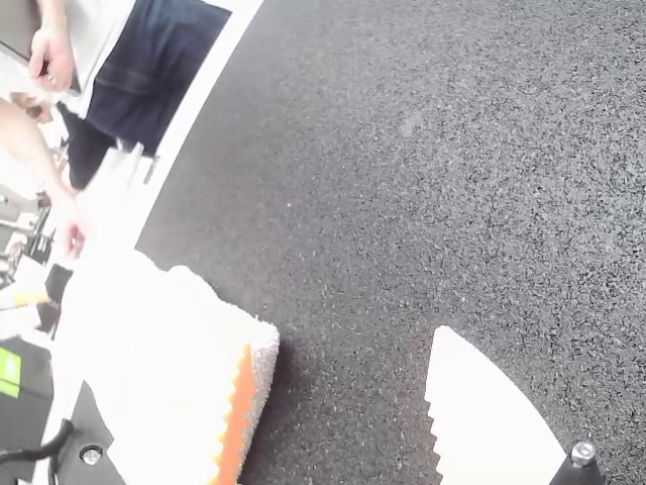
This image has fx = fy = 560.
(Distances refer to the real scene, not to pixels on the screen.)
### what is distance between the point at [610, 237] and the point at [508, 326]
4.7 centimeters

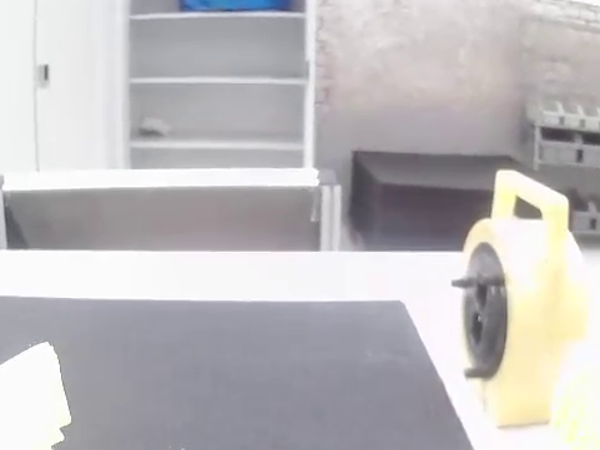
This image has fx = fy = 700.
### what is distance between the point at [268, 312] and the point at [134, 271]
27.6 centimeters

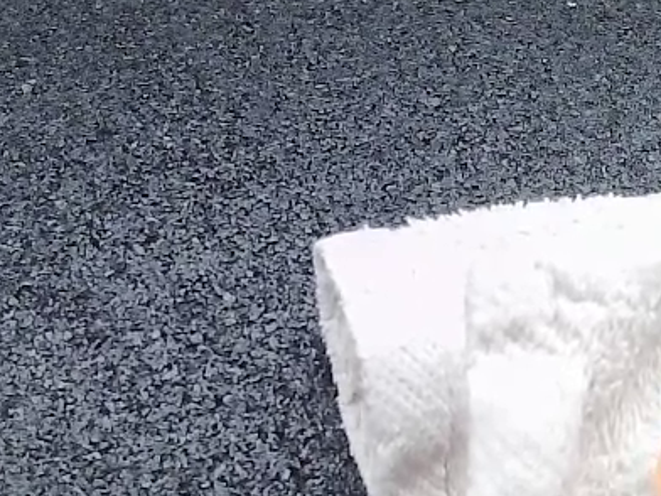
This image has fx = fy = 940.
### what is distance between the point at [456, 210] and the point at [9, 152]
10.5 centimeters

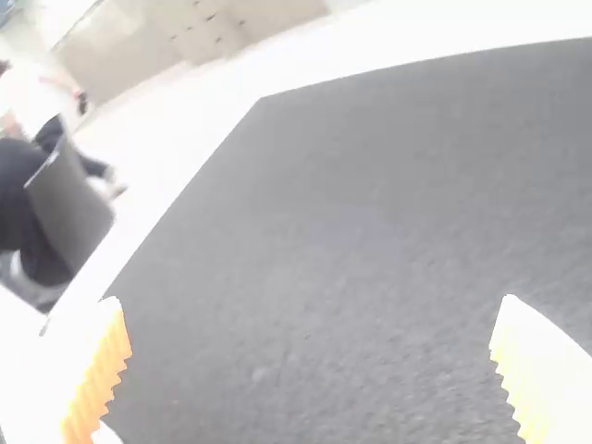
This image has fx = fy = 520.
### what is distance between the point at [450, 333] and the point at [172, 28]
506.2 centimeters

